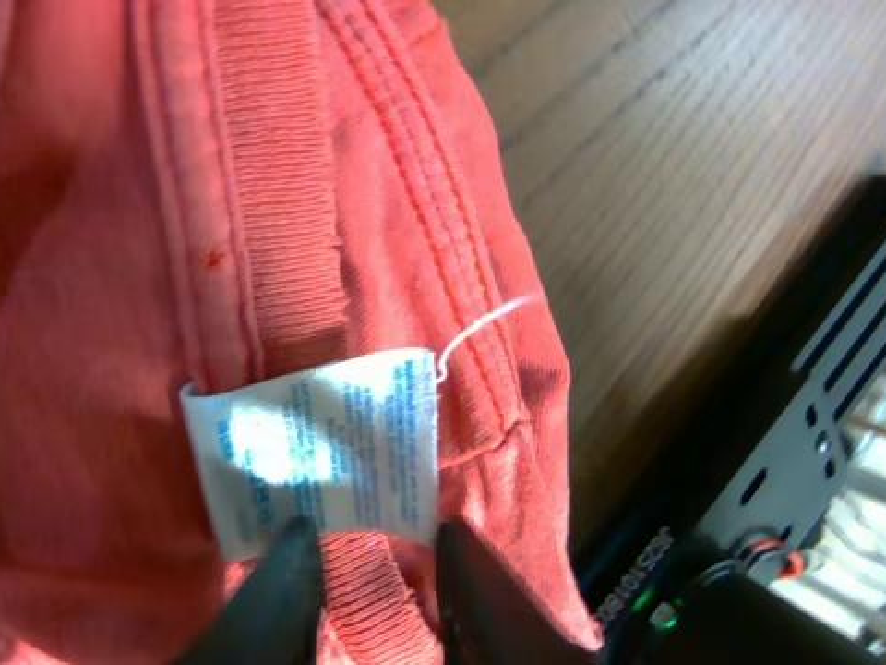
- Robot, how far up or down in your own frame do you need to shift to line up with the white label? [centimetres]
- Estimate: 2.0 centimeters up.
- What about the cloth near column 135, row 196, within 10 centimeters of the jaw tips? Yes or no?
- Yes.
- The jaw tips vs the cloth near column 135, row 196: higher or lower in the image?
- The jaw tips are lower in the image.
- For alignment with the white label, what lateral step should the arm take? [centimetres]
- Close to 0.8 centimeters to the left.
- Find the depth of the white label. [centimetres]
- Somewhere near 8.6 centimeters.
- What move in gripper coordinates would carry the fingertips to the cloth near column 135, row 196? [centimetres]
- You'd move 3.1 centimeters to the left, 5.4 centimeters up and 0.7 centimeters forward.
